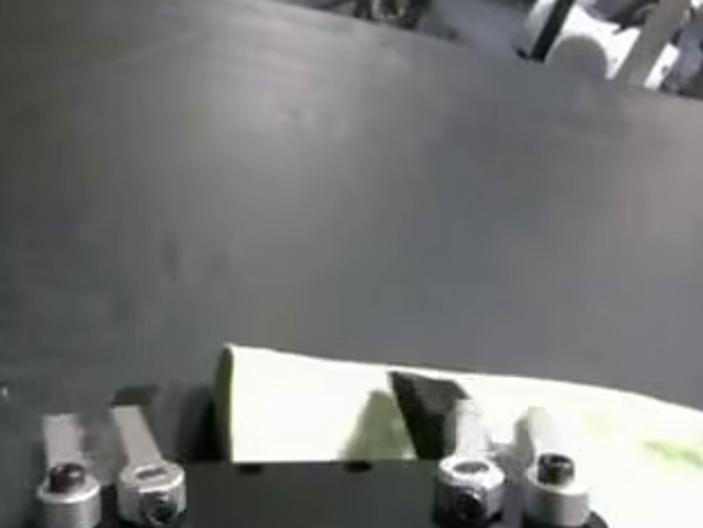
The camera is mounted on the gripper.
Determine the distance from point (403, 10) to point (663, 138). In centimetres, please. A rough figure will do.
Approximately 188 centimetres
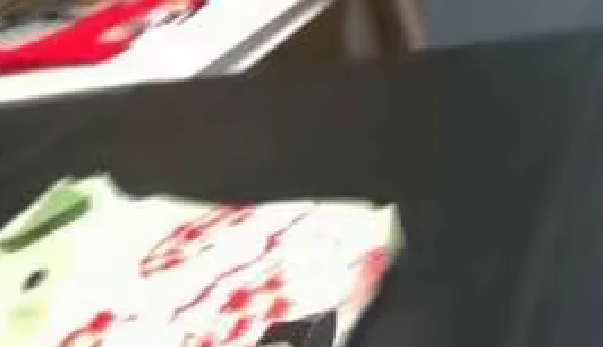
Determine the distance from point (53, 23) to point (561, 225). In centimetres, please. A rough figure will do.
Approximately 124 centimetres
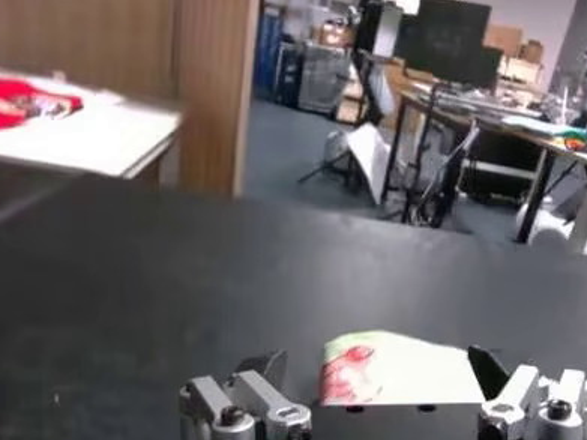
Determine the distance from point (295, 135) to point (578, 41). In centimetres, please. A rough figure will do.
Approximately 493 centimetres
